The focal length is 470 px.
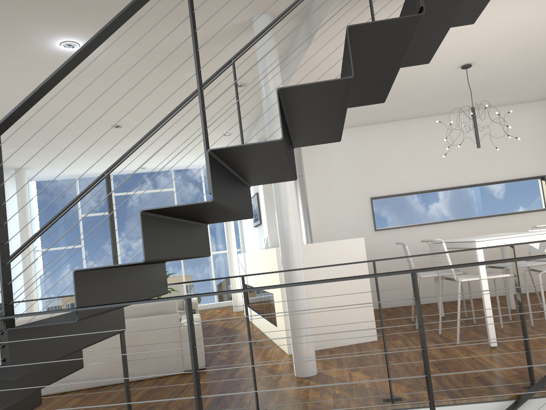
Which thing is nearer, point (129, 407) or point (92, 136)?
point (129, 407)

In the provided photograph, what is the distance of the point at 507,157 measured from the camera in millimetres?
5553

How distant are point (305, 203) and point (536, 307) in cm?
241

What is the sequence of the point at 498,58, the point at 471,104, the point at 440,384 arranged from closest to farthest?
1. the point at 440,384
2. the point at 498,58
3. the point at 471,104

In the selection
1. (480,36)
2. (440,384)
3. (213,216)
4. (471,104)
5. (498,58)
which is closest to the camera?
(213,216)

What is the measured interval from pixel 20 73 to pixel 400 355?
3.52 meters

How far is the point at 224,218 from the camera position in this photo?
219 centimetres

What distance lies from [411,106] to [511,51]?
53.7 inches

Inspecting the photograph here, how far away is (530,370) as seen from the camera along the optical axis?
7.62ft

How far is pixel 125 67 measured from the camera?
376 cm

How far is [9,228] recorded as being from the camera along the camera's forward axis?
22.1 ft

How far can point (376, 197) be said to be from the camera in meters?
5.67

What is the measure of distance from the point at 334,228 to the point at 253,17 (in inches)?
119

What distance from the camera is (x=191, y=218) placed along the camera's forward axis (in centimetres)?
202

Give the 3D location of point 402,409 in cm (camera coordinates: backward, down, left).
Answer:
(-230, 94, -63)

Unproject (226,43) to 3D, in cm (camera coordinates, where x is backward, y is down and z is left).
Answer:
(-355, -131, 35)

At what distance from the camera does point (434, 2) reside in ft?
5.78

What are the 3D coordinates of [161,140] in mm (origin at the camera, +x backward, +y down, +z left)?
(-6091, -987, 1439)

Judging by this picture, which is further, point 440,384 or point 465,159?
point 465,159

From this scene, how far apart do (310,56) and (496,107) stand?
3196 millimetres

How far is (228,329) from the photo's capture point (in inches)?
213

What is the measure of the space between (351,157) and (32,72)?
3519 millimetres

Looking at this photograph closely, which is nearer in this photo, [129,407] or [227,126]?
[129,407]
